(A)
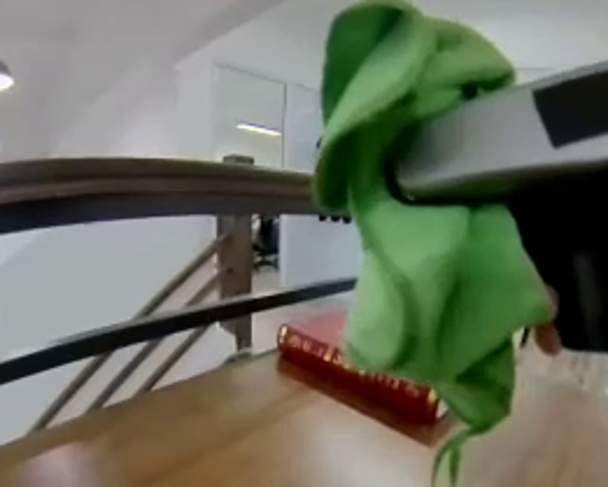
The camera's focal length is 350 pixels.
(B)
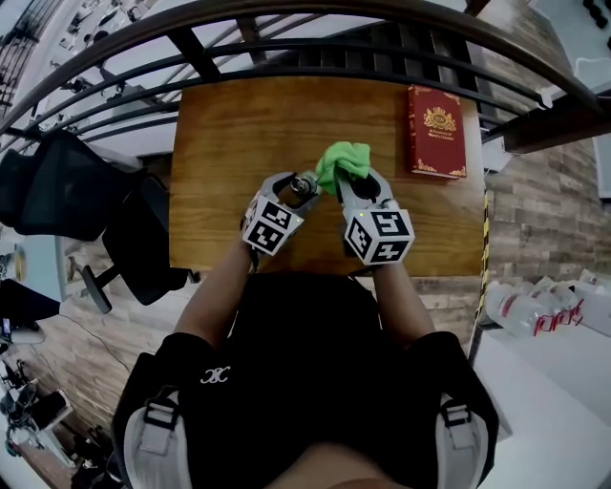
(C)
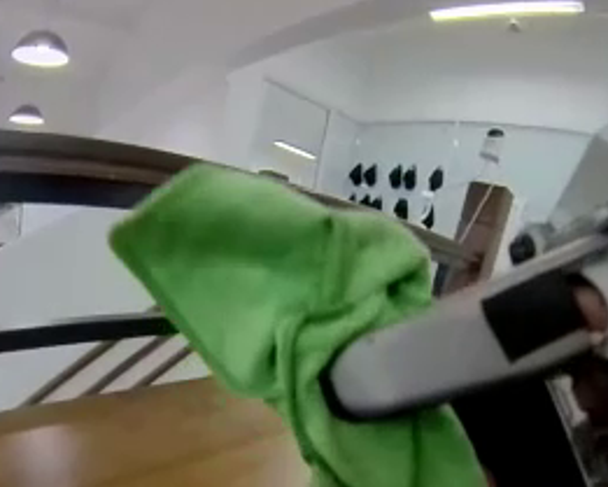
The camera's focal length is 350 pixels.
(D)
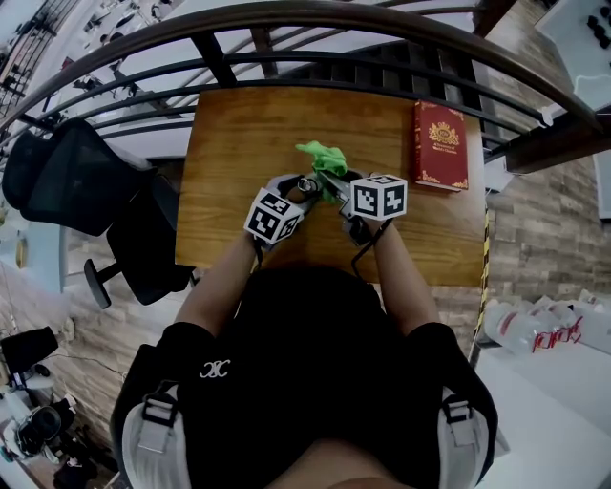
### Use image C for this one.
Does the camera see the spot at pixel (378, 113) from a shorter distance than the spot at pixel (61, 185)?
no

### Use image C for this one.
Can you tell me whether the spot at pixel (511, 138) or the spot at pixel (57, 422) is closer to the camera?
the spot at pixel (57, 422)

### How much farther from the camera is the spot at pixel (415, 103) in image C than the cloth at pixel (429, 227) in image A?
3.54 m

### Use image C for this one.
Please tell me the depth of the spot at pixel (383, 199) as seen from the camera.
3.88 m

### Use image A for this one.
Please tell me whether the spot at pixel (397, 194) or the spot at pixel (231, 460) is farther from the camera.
the spot at pixel (231, 460)

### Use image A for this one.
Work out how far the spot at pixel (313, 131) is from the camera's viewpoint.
4.08 m

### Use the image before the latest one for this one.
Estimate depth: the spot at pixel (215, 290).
0.10 m

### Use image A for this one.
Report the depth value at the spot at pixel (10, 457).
0.24 m

